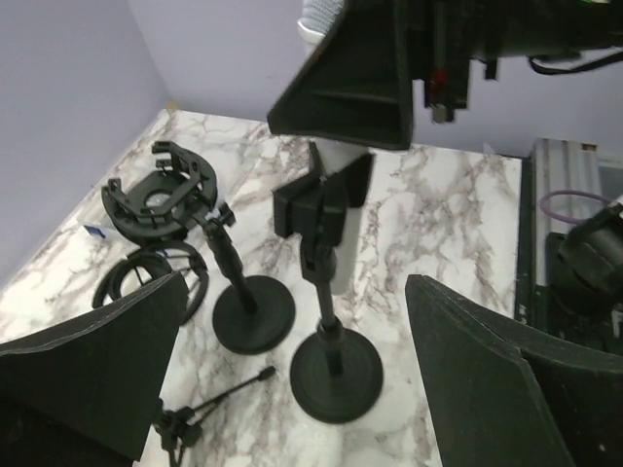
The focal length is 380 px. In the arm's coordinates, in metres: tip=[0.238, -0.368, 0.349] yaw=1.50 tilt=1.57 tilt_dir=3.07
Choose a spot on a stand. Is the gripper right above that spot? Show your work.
Stand: pixel (254, 310)
Spot straight below the gripper: (341, 454)
Offset right in the picture ~ -0.104 m
Offset up in the picture ~ 0.160 m
Picture right, in the arm's axes = (cos(yaw), sin(yaw)) = (cos(1.50), sin(1.50)) = (0.071, 0.997)
Picture up, in the arm's axes = (-sin(yaw), cos(yaw)) = (-0.997, 0.071)
Move = offset right * picture right + offset up * picture up = -0.104 * (0.071, 0.997) + 0.160 * (-0.997, 0.071) = (-0.167, -0.092) m
Goal = tip + move = (0.238, -0.368) + (-0.167, -0.092) = (0.071, -0.460) m
Distance to move = sqrt((-0.167)**2 + (-0.092)**2) = 0.191 m
Lined up (within 0.02 m)? 0.191 >= 0.02, so no
